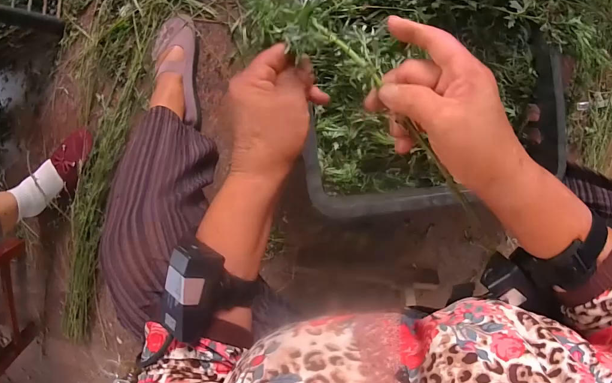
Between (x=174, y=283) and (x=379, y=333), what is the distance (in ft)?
0.50

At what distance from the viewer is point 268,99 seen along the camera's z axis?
0.874 ft

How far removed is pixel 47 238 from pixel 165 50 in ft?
1.71

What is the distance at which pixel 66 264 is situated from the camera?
745mm

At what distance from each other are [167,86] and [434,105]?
19.95 inches

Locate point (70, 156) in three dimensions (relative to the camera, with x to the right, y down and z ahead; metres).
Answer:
(-0.489, -0.090, 0.651)

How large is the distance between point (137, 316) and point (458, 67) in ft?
1.08

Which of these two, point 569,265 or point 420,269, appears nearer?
point 569,265

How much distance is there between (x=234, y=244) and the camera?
275mm

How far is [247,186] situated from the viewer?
272mm

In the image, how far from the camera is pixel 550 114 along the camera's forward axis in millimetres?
437

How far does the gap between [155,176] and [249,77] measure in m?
0.22

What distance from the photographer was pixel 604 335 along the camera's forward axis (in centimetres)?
20.4

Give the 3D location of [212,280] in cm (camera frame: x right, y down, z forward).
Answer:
(-6.5, 5.8, 24.3)

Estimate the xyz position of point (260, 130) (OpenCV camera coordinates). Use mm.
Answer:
(-34, -44, 267)

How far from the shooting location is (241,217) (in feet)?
0.89

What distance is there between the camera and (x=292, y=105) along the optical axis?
0.27 meters

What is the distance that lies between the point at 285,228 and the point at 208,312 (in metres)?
0.48

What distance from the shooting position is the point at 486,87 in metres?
0.21
